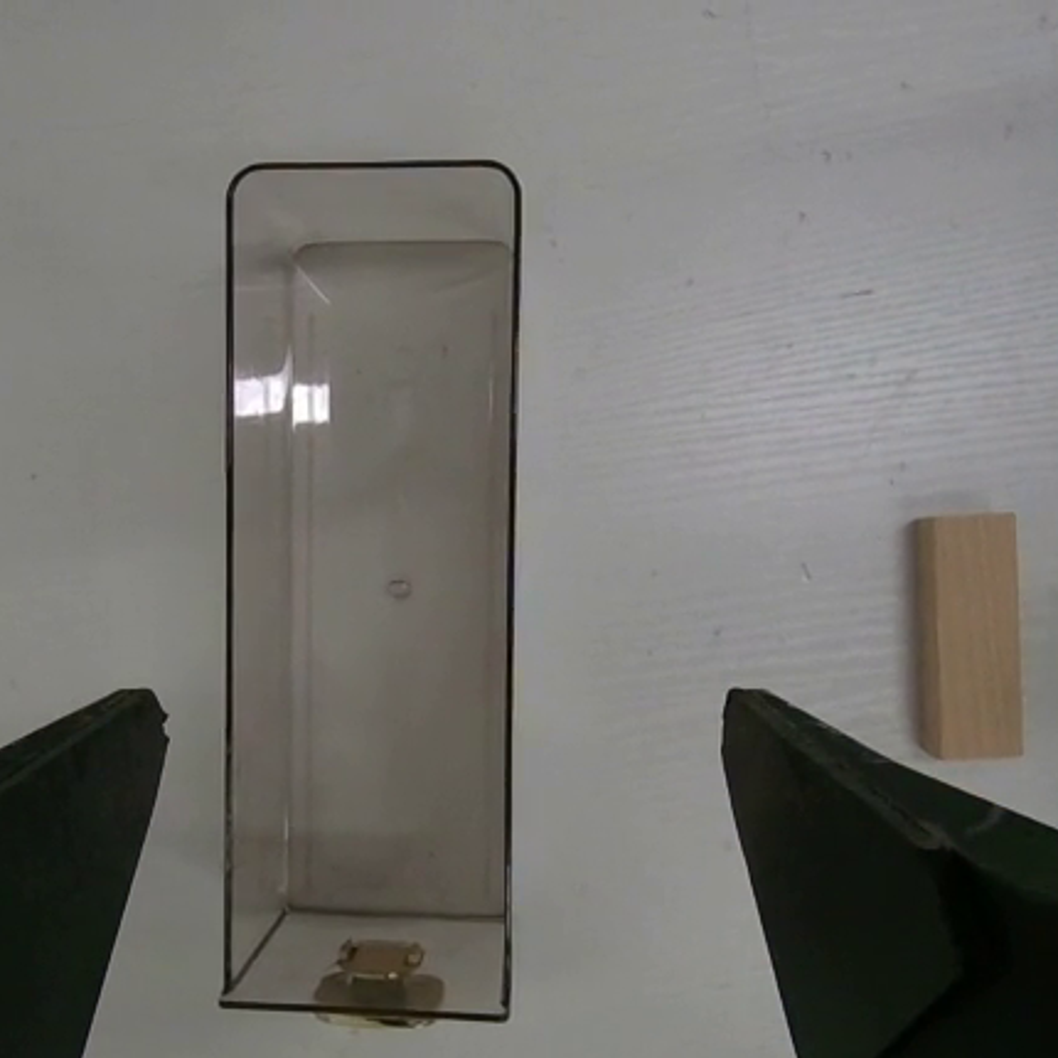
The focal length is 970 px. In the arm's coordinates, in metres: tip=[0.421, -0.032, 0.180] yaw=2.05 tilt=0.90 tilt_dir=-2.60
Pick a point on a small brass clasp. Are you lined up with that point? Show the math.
Small brass clasp: pixel (367, 975)
Spot straight below the gripper: (491, 656)
Gap right in the image ~ -0.034 m
Gap up in the image ~ -0.091 m
Image right, in the arm's axes = (cos(yaw), sin(yaw)) = (cos(2.05), sin(2.05)) = (-0.461, 0.887)
Image up, in the arm's axes = (-sin(yaw), cos(yaw)) = (-0.887, -0.461)
Move = gap right * image right + gap up * image up = -0.034 * (-0.461, 0.887) + (-0.091) * (-0.887, -0.461) = (0.096, 0.012) m
Goal = tip + move = (0.421, -0.032) + (0.096, 0.012) = (0.517, -0.020) m
Length of the move = sqrt(0.096**2 + 0.012**2) = 0.097 m
Lined up (within 0.02 m)? 0.097 >= 0.02, so no
